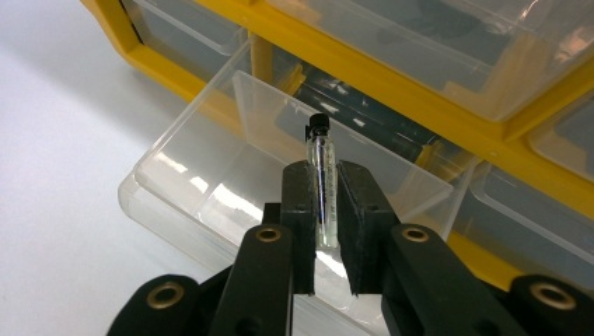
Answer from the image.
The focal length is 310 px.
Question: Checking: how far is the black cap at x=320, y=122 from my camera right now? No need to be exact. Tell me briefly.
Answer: Looks like 96 mm.

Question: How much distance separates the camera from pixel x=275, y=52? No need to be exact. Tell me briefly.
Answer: 166 mm.

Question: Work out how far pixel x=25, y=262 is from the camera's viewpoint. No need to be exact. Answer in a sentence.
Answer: I'd estimate 195 mm.

